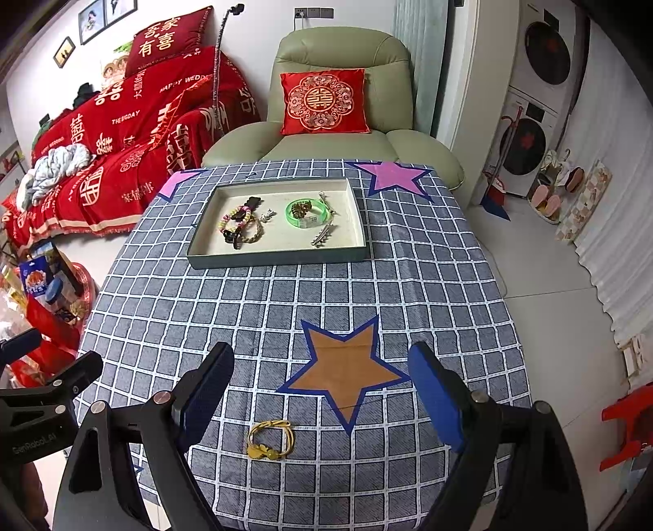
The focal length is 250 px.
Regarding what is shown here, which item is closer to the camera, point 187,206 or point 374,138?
point 187,206

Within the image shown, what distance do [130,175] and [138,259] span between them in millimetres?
961

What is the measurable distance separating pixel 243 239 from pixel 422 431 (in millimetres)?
405

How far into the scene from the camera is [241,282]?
1.251 ft

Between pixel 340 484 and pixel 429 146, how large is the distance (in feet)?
3.48

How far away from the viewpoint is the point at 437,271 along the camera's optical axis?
1.299 ft

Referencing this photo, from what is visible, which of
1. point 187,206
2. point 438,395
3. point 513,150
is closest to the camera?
point 438,395

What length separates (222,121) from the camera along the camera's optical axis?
1049 mm

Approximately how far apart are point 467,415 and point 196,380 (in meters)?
0.10

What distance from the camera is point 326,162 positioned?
611 mm

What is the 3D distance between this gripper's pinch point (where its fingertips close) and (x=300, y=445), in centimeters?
19.3

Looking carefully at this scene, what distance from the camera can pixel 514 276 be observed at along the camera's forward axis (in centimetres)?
111.0

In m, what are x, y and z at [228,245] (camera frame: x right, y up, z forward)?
(-0.164, 0.060, 0.426)

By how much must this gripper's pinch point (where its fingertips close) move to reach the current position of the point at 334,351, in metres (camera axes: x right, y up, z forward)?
(0.017, -0.056, 0.186)

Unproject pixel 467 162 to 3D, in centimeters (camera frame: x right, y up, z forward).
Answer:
(83.0, 65.7, 113.0)

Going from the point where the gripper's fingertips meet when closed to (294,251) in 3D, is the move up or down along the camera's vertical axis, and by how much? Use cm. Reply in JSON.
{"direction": "up", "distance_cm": 7.8}

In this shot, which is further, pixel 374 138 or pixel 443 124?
pixel 443 124

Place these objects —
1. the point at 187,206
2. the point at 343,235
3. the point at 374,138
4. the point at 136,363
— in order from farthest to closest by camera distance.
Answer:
the point at 374,138 > the point at 187,206 > the point at 343,235 > the point at 136,363

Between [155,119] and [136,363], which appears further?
[155,119]

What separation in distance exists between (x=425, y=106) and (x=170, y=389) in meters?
1.56

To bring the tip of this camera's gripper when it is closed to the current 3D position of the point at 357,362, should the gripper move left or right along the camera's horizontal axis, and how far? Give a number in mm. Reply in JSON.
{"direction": "right", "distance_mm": 46}

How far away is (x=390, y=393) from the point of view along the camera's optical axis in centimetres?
27.9

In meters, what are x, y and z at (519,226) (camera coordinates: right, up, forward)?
(1.463, 0.389, 1.385)

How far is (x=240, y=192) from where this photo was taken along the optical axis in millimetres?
511

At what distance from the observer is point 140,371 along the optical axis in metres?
0.28

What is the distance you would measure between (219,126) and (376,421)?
1.28 m

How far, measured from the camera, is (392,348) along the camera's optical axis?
31.6 cm
